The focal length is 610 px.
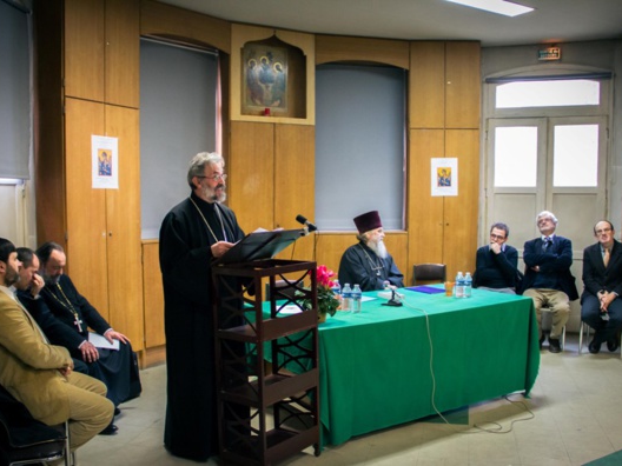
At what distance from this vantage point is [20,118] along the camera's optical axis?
466 centimetres

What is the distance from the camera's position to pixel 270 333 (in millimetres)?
3046

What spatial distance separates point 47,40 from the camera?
4.78 m

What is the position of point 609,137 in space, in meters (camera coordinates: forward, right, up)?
(6.96, 3.37, 1.08)

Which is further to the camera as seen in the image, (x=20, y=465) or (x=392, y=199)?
(x=392, y=199)

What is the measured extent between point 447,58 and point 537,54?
3.59 ft

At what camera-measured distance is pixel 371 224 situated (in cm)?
529

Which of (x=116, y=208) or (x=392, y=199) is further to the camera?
(x=392, y=199)

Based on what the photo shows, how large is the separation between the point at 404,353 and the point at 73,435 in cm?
200

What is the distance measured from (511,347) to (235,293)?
2424mm

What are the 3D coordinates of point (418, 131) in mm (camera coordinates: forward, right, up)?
(7018, 1237, 1171)

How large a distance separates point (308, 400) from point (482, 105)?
15.5 feet

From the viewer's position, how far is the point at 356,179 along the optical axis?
7.20 m

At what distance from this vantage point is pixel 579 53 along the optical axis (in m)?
7.05

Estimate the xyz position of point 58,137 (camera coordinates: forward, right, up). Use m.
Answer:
(4.74, -2.00, 0.76)

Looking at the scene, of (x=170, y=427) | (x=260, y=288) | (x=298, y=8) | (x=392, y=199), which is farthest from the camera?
(x=392, y=199)

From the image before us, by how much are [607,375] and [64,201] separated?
15.8ft

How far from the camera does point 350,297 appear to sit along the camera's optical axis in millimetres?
3999

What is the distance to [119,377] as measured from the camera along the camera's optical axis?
13.8 ft

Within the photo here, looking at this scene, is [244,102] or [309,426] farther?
[244,102]

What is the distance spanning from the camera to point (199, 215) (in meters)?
3.50

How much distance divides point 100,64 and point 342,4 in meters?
2.25

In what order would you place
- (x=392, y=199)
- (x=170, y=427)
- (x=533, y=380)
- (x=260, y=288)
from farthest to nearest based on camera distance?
(x=392, y=199) → (x=533, y=380) → (x=170, y=427) → (x=260, y=288)
